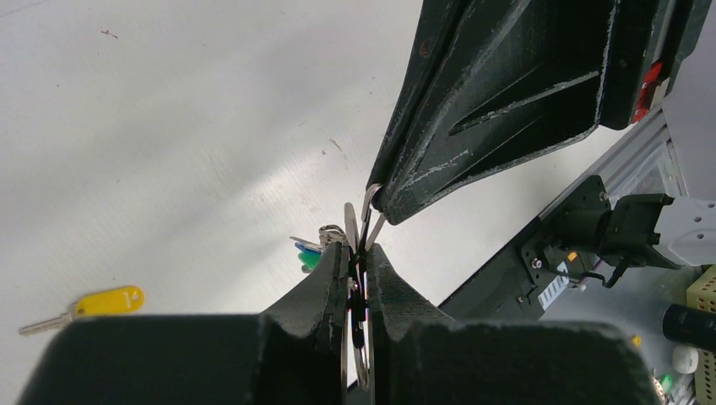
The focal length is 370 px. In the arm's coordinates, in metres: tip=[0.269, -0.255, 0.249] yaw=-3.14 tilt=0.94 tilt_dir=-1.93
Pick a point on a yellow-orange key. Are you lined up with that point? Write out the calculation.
Yellow-orange key: pixel (117, 301)
Going straight down, the gripper lands at: (260, 218)
Offset right in the image ≈ -0.119 m
Offset up in the image ≈ -0.068 m
Image right, in the arm's axes = (cos(yaw), sin(yaw)) = (cos(-3.14), sin(-3.14)) = (-1.000, -0.002)
Image up, in the arm's axes = (-sin(yaw), cos(yaw)) = (0.002, -1.000)
Move = offset right × image right + offset up × image up = -0.119 × (-1.000, -0.002) + (-0.068) × (0.002, -1.000) = (0.119, 0.068) m
Target = tip + move = (0.269, -0.255) + (0.119, 0.068) = (0.388, -0.187) m
Length of the move = √(0.119² + 0.068²) = 0.137 m
Lined up (within 0.02 m)? 0.137 ≥ 0.02, so no
